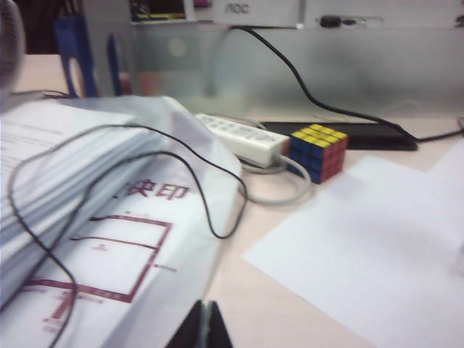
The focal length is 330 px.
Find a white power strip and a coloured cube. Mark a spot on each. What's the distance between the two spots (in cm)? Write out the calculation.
White power strip: pixel (255, 145), depth ≈ 46.8 cm
Coloured cube: pixel (317, 146), depth ≈ 42.9 cm
Difference across the image ≈ 7.9 cm
Depth difference = 46.8 - 42.9 = 3.9 cm
Straight-line distance = sqrt(difference across the image^2 + depth difference^2) = sqrt(7.9^2 + 3.9^2) = 8.8 cm
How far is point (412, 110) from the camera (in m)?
0.648
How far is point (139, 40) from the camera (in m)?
0.621
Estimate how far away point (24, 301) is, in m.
0.273
